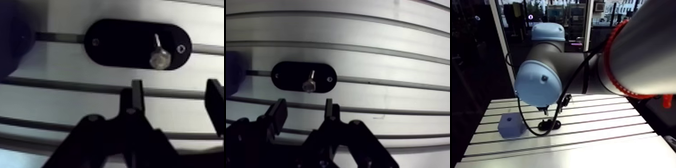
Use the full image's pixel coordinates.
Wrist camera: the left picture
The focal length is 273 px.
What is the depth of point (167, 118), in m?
0.289
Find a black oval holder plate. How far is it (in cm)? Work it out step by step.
Position in the image: (137, 45)
Edges: (83, 40), (192, 48)
Span in pixels = √((192 - 83)² + (48 - 40)²) = 109 px
Actual span ≈ 10.6 cm
Distance = focal length × actual span / span in pixels = 273 × 10.6 / 109 = 26.5 cm
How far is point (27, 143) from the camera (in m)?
0.294
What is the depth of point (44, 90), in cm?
27.9
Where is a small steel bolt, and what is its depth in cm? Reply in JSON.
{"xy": [159, 57], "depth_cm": 21.7}
